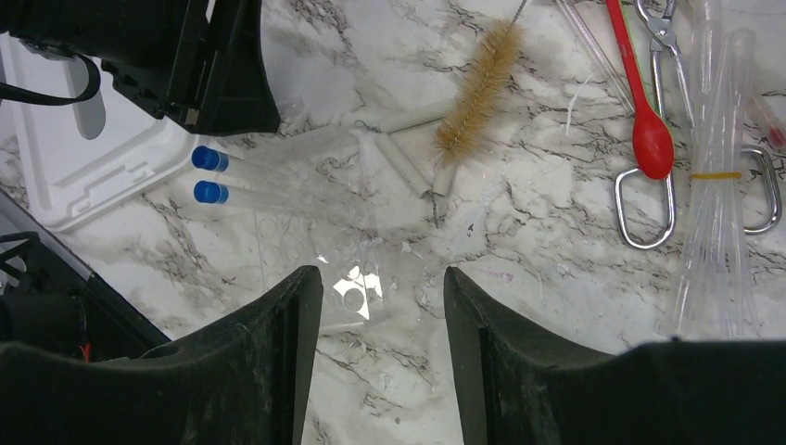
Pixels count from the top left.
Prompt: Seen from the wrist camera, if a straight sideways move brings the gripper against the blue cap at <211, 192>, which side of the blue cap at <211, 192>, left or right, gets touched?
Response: right

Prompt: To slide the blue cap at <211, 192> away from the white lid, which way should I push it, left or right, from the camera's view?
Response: right

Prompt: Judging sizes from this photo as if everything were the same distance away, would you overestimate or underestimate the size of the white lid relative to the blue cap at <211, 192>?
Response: underestimate

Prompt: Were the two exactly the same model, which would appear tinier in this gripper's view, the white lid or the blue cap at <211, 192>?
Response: the white lid

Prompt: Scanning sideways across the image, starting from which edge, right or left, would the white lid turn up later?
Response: right

